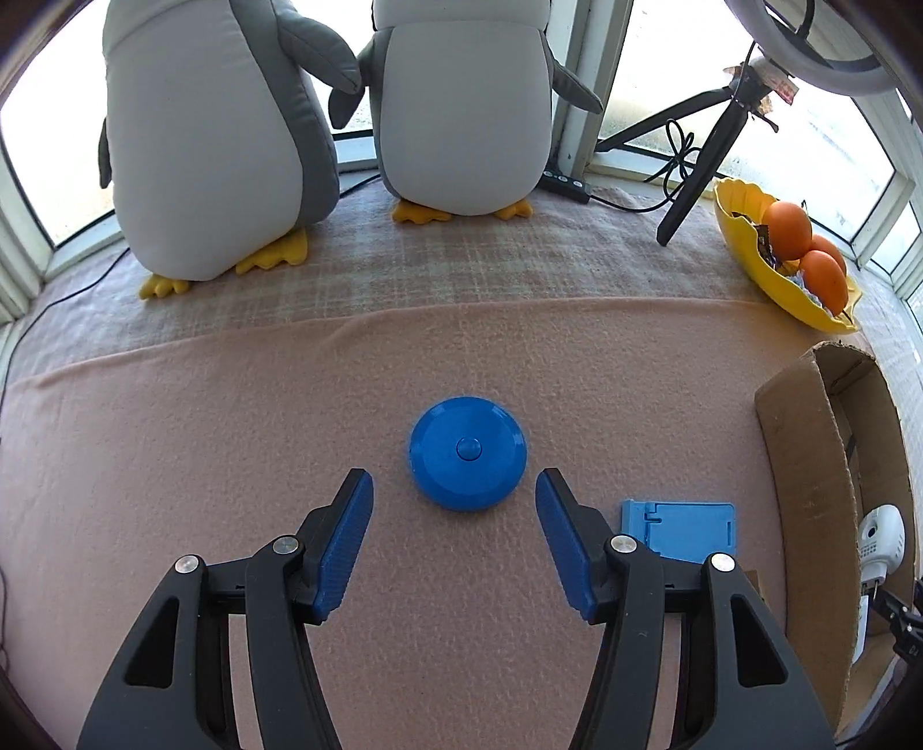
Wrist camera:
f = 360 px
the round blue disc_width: 4.9 cm
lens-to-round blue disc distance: 14.5 cm
